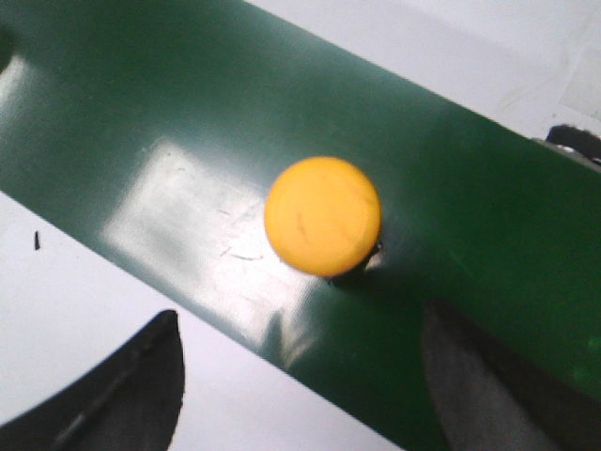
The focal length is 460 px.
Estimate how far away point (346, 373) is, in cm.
21.0
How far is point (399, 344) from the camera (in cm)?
20.8
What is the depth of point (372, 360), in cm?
20.9
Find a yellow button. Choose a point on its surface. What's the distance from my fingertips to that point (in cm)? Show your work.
Where the fingertips would meet: at (309, 341), depth ≈ 11.7 cm
Yellow button: at (322, 206), depth ≈ 13.2 cm
Forward = object depth - fingertip depth = 13.2 - 11.7 = 1.5 cm
Right of the fingertips ≈ 0.4 cm
Down from the fingertips ≈ -3.4 cm
Distance = √(forward² + right² + down²) = √(1.5² + 0.4² + (-3.4)²) = 3.7 cm
